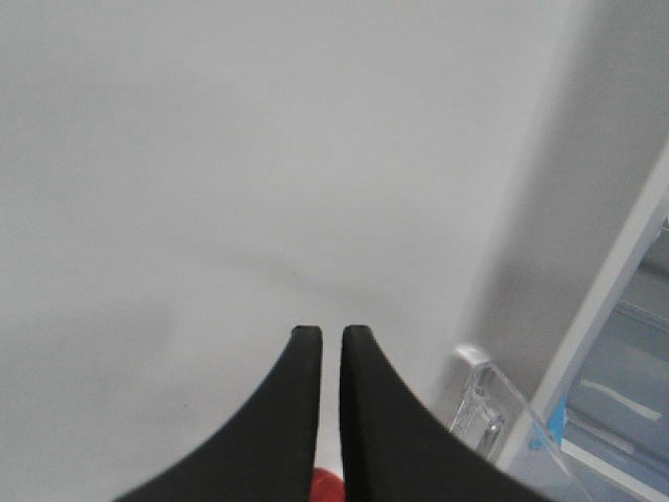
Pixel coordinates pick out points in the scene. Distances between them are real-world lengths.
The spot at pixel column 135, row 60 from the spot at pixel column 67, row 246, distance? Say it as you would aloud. Six centimetres
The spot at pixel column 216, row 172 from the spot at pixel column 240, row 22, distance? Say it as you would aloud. Five centimetres
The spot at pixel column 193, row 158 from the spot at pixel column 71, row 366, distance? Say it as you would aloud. Nine centimetres
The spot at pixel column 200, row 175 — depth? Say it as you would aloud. Eighteen centimetres
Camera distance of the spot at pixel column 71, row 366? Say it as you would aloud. Eighteen centimetres
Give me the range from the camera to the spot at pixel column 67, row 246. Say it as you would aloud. Seventeen centimetres
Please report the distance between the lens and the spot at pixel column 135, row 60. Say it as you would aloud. Sixteen centimetres
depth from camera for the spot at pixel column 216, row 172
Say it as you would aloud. Eighteen centimetres
